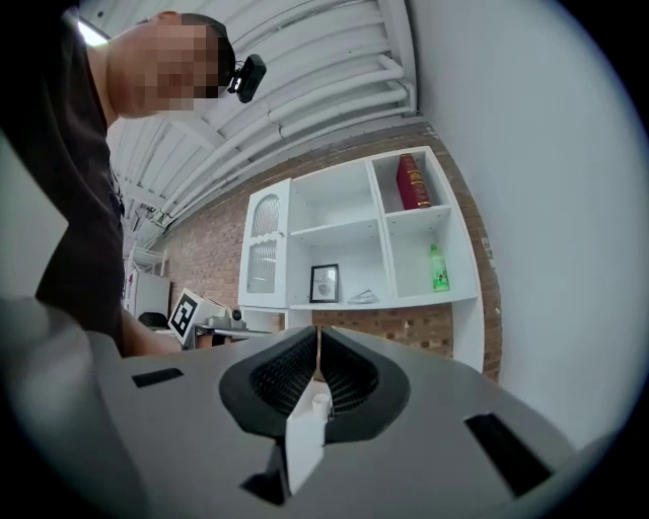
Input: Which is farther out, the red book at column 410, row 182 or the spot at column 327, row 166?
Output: The spot at column 327, row 166
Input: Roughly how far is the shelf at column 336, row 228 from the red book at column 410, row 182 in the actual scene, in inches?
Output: 14.2 in
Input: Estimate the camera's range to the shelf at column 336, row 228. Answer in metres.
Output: 0.637 m
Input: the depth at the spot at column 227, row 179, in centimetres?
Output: 144.1 cm
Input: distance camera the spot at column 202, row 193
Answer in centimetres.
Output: 159.9 cm
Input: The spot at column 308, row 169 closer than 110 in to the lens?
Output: Yep
